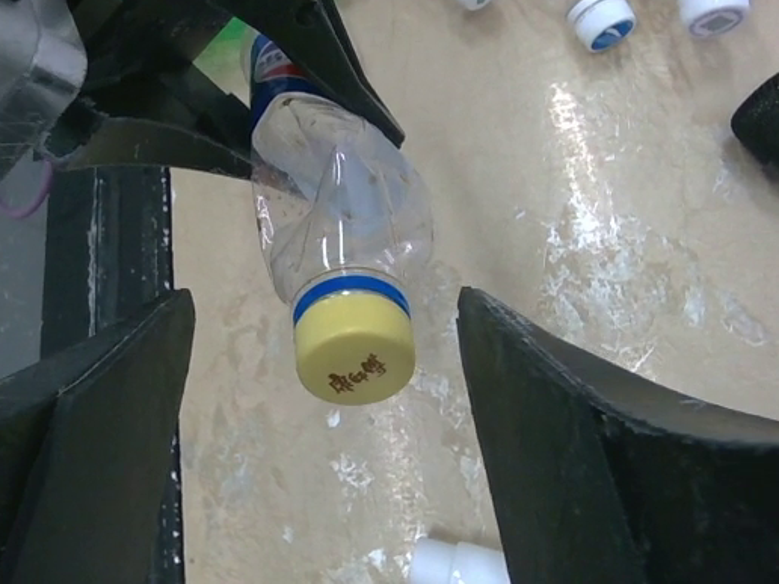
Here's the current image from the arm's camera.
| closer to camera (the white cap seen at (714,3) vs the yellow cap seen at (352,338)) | yellow cap |
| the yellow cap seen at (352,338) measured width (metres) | 0.028 |
